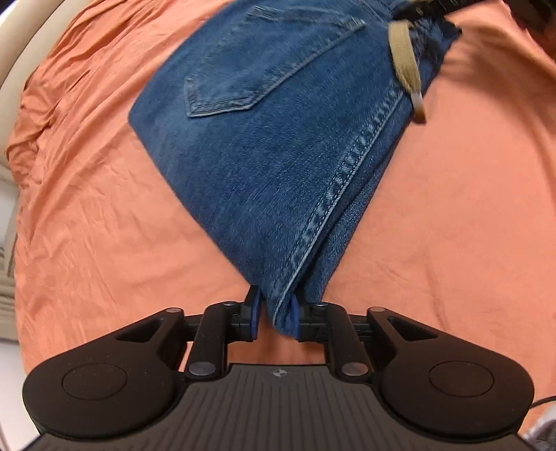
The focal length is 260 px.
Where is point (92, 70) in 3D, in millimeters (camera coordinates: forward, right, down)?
(487, -530, -462)

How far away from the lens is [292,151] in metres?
0.15

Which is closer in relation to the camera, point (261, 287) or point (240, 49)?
point (261, 287)

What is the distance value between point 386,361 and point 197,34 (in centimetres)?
33.9

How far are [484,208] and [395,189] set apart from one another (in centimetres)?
6.0

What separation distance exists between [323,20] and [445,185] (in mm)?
170

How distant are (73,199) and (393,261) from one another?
40.3 cm

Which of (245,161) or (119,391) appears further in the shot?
(245,161)

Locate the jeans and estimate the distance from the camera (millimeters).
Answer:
(278, 139), 152 millimeters

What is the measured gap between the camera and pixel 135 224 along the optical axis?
22.1 cm

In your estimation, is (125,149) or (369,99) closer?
(369,99)

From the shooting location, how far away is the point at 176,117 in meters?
0.20

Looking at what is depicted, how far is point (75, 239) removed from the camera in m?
0.27

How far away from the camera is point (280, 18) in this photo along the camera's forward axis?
18.5cm

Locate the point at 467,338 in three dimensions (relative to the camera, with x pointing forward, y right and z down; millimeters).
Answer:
(106, 105, 58)

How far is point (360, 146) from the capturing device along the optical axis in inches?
5.51

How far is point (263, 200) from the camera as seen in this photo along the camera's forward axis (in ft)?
0.48

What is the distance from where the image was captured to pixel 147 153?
231mm
